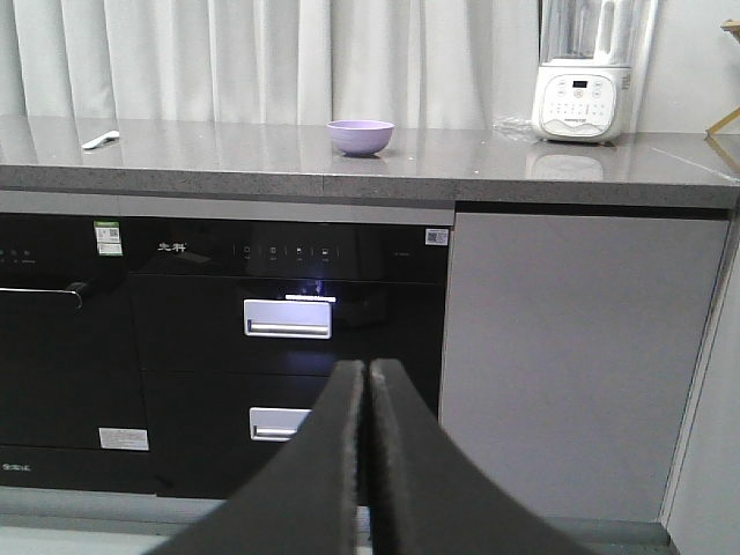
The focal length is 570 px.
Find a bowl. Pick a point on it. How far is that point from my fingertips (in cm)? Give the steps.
Where the fingertips would meet: at (369, 404), depth ≈ 12.0 cm
Bowl: at (359, 138), depth ≈ 107.3 cm
Forward = object depth − fingertip depth = 107.3 − 12.0 = 95.3 cm
Right of the fingertips ≈ -1.9 cm
Down from the fingertips ≈ -26.0 cm
Total distance = √(forward² + right² + down²) = √(95.3² + (-1.9)² + (-26.0)²) = 98.8 cm
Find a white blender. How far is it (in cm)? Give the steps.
Pixel: (584, 75)
Edges: (541, 64), (630, 73)
Span in pixels = √((630 − 541)² + (73 − 64)²) = 89 px
Actual span ≈ 18.7 cm
Distance from the camera = focal length × actual span ÷ span in pixels = 570 × 18.7 ÷ 89 = 119.8 cm
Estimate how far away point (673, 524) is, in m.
1.133
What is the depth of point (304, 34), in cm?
148.1
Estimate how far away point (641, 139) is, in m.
1.392
